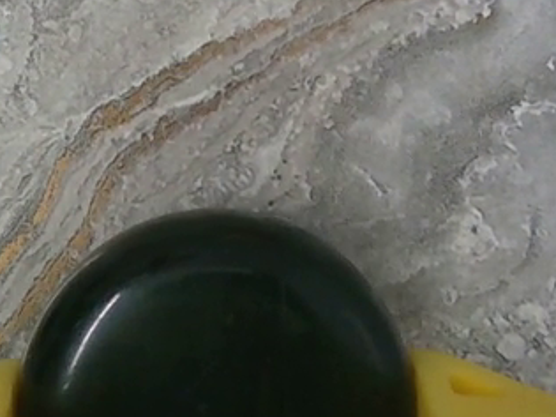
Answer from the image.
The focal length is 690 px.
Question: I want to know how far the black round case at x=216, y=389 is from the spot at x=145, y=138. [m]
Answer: 0.035 m.

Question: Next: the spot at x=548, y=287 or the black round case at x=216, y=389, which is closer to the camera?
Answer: The black round case at x=216, y=389.

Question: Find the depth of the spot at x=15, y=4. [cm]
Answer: 9.0 cm.

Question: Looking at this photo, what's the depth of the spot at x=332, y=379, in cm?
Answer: 8.2 cm.

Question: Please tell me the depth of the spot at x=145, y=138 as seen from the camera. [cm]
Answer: 9.5 cm.

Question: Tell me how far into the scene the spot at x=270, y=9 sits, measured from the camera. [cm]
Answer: 9.5 cm.

